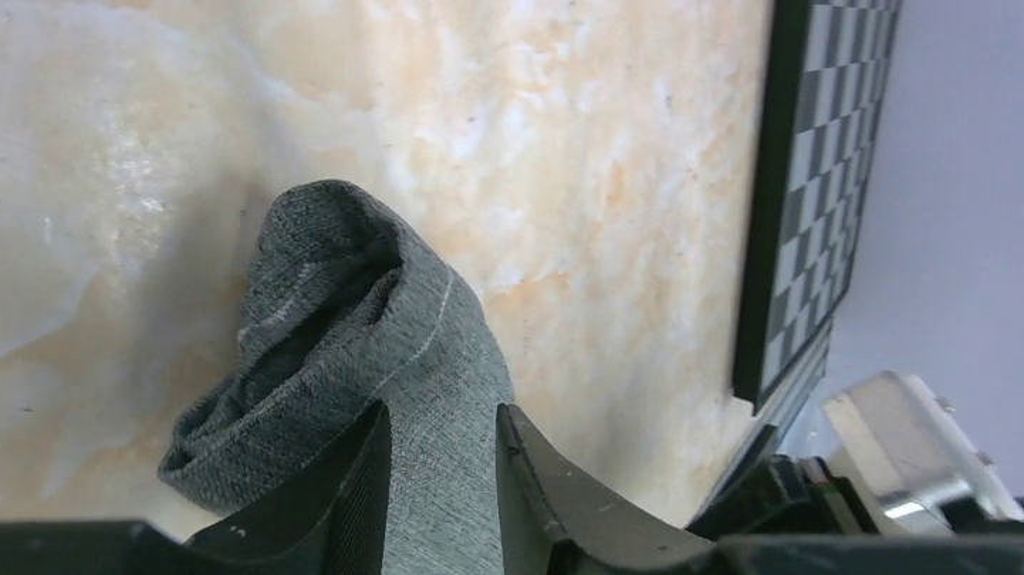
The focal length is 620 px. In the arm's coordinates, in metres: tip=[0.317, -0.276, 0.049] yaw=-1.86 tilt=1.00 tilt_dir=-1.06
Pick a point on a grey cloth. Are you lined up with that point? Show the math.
Grey cloth: pixel (364, 327)
Going straight down, the gripper lands at: (417, 412)
Offset right in the picture ≈ -0.021 m
Offset up in the picture ≈ 0.026 m
Picture right, in the arm's axes = (cos(yaw), sin(yaw)) = (cos(-1.86), sin(-1.86)) = (-0.285, -0.958)
Picture up, in the arm's axes = (-sin(yaw), cos(yaw)) = (0.958, -0.285)
Move = offset right * picture right + offset up * picture up = -0.021 * (-0.285, -0.958) + 0.026 * (0.958, -0.285) = (0.031, 0.013) m
New position = tip + move = (0.317, -0.276) + (0.031, 0.013) = (0.348, -0.263) m
Length of the move = sqrt(0.031^2 + 0.013^2) = 0.034 m
Lined up (within 0.02 m)? 0.034 >= 0.02, so no
